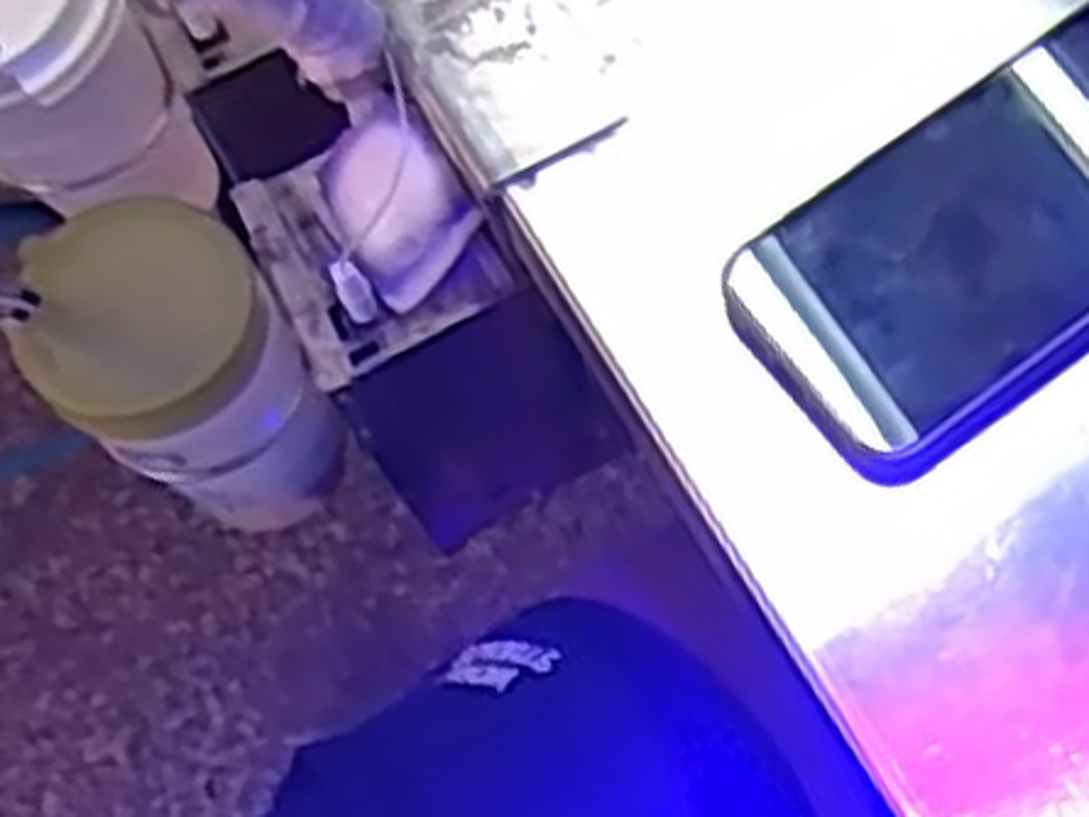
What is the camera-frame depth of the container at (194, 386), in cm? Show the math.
Opposite edges: (85, 211), (262, 533)
Real size across the view ≈ 12.4 cm
Apparent size = √((262 - 85)² + (533 - 211)²) = 367 px
Focal length ≈ 1690 px
Depth = focal length · real size / apparent size = 1690 · 12.4 / 367 = 57.1 cm
